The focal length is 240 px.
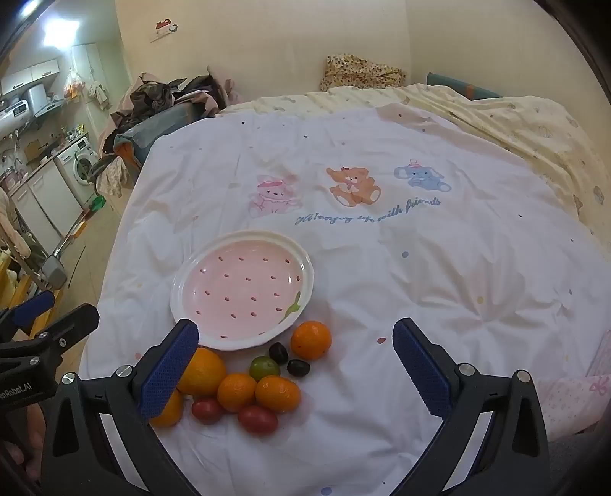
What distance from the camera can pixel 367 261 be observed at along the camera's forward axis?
31.4 cm

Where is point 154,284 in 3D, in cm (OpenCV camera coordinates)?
(-22.6, 4.9, 32.4)

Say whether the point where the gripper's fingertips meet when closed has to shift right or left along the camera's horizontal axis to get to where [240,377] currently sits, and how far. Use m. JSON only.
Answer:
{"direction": "left", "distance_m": 0.057}

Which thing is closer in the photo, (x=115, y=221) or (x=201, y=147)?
(x=201, y=147)

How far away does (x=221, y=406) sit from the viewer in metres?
0.193

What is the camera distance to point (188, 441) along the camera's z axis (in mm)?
163

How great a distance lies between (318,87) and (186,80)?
0.921 metres

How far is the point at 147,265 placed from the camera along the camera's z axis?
1.143 feet

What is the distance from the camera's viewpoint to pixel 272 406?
0.592ft

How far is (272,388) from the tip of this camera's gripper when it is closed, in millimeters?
108

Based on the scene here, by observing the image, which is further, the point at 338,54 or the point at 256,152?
the point at 338,54

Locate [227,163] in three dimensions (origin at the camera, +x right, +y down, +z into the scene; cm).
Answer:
(-17.9, -23.7, 56.4)

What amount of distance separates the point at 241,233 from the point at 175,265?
122mm

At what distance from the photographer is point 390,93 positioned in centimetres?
97.0

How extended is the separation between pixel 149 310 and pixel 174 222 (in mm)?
207

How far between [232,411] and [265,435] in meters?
0.041

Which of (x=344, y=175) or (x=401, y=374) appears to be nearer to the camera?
(x=401, y=374)

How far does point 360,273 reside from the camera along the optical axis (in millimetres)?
300

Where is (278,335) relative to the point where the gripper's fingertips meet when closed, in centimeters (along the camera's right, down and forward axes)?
(-2.1, 5.9, 13.5)

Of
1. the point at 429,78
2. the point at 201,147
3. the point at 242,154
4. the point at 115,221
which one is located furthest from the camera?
the point at 115,221

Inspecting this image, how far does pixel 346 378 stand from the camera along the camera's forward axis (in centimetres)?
20.4

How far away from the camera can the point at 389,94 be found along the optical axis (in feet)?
3.147

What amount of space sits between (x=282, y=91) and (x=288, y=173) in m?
1.264

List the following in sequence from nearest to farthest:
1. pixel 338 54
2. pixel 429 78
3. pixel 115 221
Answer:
pixel 429 78, pixel 338 54, pixel 115 221

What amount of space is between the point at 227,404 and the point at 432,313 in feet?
0.823

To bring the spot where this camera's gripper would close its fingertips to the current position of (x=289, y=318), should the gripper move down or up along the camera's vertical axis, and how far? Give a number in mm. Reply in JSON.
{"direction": "down", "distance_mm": 36}

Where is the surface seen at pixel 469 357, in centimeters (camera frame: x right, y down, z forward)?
(19.1, 11.4, 18.7)
